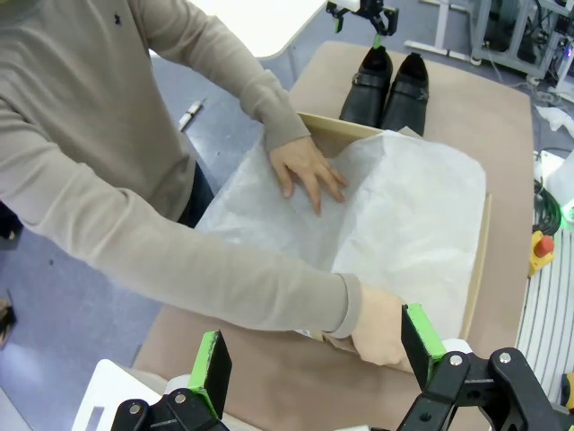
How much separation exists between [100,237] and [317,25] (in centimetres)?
257.4

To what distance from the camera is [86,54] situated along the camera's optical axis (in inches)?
13.11

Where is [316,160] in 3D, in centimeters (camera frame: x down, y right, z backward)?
(-9.8, 4.7, -52.1)

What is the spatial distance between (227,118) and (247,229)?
1.655 m

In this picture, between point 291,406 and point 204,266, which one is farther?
point 291,406

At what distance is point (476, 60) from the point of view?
6.175 feet

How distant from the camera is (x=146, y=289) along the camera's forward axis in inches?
12.30

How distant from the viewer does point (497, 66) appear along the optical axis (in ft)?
6.146

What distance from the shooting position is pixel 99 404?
1.198 ft

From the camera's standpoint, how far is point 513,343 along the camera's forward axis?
1.399 feet

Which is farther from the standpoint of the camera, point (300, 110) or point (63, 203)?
point (300, 110)

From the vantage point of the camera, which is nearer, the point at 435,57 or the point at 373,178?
the point at 373,178

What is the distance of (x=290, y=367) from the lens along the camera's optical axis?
47.4 cm

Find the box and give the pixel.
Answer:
(477,260)

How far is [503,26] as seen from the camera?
5.713ft

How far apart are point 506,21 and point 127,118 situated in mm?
2719

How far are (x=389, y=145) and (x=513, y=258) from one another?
1.024ft

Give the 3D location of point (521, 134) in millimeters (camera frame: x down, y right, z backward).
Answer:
(-202, 548, -604)

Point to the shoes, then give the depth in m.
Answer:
[394, 87], 0.605 m
